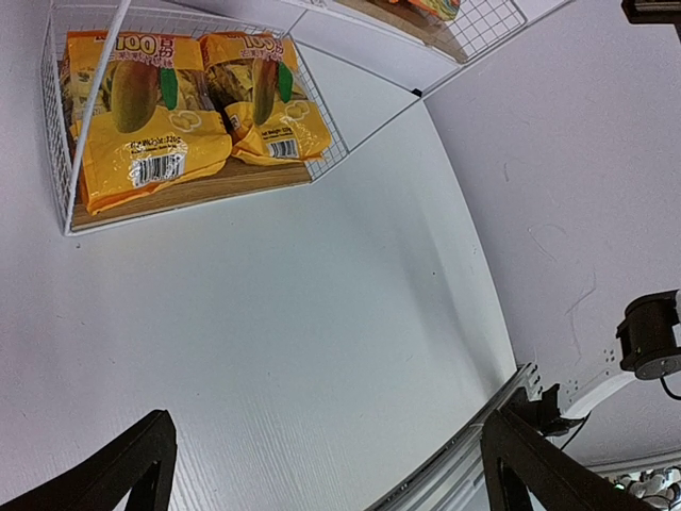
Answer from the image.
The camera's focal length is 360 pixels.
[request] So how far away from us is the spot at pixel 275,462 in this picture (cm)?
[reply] 30 cm.
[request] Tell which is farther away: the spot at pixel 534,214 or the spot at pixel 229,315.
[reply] The spot at pixel 534,214.
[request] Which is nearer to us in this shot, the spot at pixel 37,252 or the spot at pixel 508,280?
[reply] The spot at pixel 37,252.
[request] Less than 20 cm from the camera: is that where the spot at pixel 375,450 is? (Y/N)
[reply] N.
